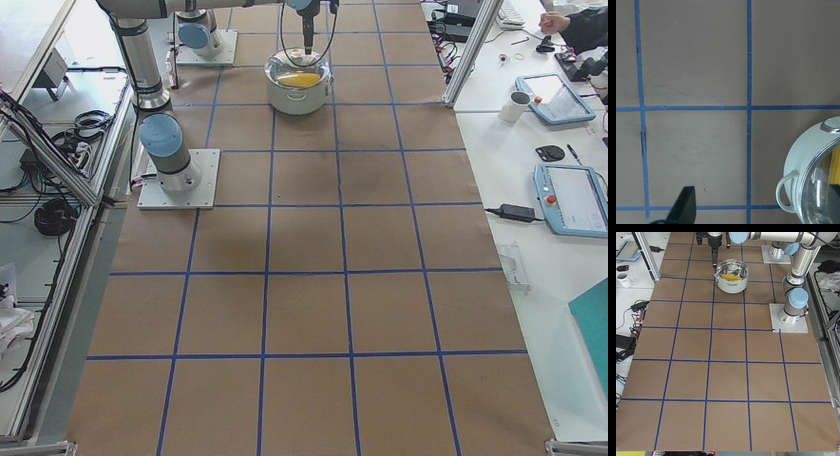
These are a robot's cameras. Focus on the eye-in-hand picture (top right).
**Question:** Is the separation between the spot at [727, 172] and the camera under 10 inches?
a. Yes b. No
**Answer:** b. No

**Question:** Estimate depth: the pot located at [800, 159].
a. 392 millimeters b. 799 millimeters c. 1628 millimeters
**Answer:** a. 392 millimeters

